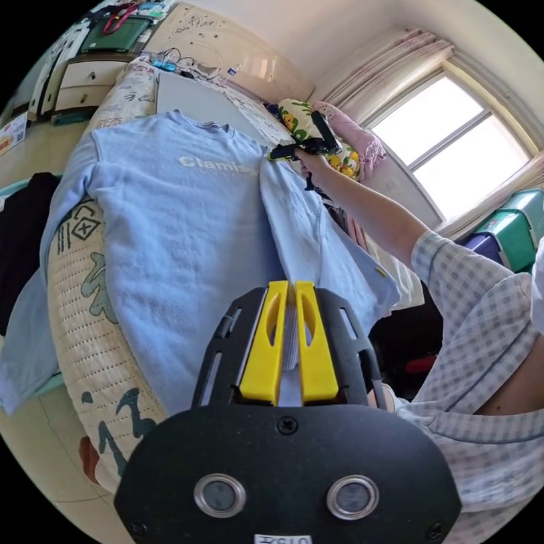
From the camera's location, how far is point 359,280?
0.47 meters

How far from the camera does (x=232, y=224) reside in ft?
0.90

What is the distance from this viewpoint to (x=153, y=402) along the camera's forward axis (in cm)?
11.3

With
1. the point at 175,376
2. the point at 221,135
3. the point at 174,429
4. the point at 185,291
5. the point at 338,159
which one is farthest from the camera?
the point at 338,159

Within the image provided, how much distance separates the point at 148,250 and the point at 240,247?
120 mm

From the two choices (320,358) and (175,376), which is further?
(175,376)

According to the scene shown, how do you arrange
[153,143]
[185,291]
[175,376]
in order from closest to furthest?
1. [175,376]
2. [185,291]
3. [153,143]

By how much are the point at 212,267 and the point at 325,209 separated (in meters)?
0.51

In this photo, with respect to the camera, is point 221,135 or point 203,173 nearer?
point 203,173

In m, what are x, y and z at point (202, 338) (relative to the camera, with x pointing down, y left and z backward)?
(0.061, 0.066, -0.165)

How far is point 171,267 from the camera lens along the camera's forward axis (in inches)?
7.20

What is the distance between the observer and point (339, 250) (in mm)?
482

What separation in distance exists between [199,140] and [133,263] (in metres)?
0.36

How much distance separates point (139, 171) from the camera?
0.21 m

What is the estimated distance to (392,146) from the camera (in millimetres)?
1604

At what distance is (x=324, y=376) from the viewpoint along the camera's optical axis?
0.06 meters

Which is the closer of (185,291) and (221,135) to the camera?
(185,291)

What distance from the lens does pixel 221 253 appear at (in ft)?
0.76

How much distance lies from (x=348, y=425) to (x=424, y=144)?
8.358 ft

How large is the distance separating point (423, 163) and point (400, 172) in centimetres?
39.0

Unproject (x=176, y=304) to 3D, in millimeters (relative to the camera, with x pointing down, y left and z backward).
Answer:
(30, 91, -165)

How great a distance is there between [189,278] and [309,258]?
219 millimetres

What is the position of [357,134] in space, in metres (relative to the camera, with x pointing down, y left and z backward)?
(-1.166, -0.684, -1.221)
